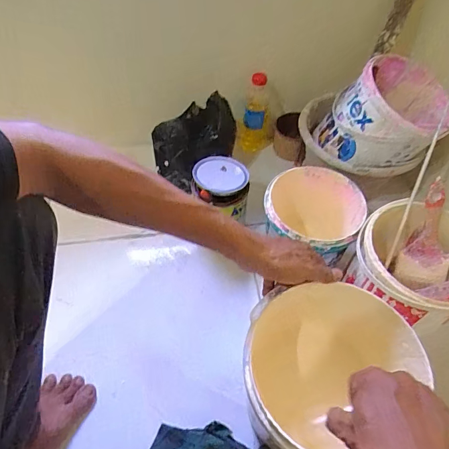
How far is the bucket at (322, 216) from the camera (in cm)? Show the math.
Opposite edges: (264, 210), (367, 210)
Physical size ≈ 18.5 cm
Apparent size = 367 - 264 = 103 px
Focal length ≈ 380 px
Depth = focal length * physical size / apparent size = 380 * 18.5 / 103 = 68.3 cm
